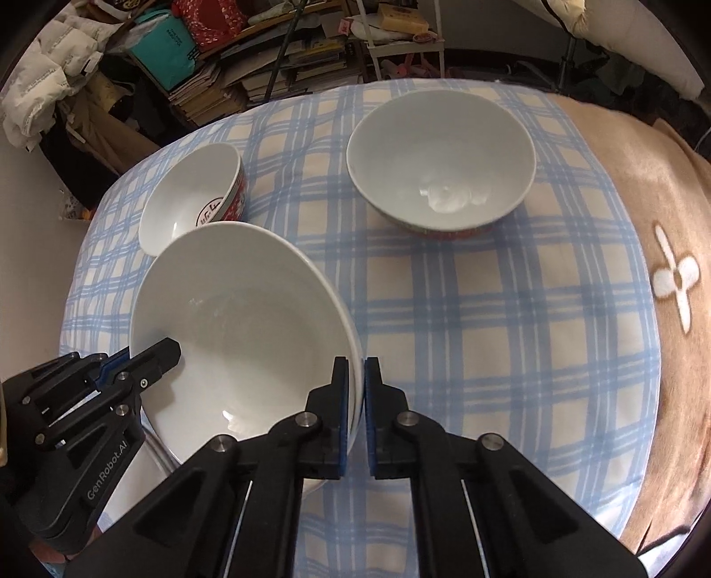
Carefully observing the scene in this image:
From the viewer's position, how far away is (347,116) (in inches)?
8.76

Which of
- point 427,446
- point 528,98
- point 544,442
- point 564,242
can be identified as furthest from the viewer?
point 528,98

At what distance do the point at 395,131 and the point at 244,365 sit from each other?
18.1 centimetres

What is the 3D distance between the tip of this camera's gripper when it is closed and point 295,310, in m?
0.045

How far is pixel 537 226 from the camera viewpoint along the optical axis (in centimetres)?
15.1

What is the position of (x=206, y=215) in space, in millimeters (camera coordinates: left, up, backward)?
(140, 76, -226)

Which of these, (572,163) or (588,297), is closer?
(588,297)

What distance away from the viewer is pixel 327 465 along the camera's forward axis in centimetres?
6.2

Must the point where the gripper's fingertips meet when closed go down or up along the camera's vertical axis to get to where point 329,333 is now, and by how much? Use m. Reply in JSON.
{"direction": "up", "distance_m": 0.018}

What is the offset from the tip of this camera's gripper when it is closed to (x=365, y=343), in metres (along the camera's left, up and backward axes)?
(-0.006, 0.008, -0.036)

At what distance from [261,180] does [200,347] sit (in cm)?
15.4

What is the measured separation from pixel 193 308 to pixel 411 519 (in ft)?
0.615

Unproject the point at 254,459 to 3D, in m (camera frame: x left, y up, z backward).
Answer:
(0.028, -0.046, -0.064)

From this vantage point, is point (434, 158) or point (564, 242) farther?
point (434, 158)

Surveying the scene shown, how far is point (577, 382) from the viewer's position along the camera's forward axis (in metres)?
0.121

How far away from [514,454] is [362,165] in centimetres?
15.9

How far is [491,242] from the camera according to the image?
0.160m

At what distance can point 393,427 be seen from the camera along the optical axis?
0.242 ft

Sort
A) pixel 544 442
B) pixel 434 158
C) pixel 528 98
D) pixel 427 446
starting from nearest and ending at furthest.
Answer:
pixel 427 446 < pixel 544 442 < pixel 434 158 < pixel 528 98

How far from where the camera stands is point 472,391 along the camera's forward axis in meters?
0.141

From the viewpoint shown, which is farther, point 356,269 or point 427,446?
point 356,269

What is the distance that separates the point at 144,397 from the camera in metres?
0.115

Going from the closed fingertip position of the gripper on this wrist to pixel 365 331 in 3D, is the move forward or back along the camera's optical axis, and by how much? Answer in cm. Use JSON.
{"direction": "forward", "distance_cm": 3.8}

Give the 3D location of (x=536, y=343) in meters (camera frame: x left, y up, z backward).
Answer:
(-0.109, -0.029, -0.136)

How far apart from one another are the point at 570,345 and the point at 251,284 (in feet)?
0.631

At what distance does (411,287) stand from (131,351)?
176 mm

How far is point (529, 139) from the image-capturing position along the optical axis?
113mm
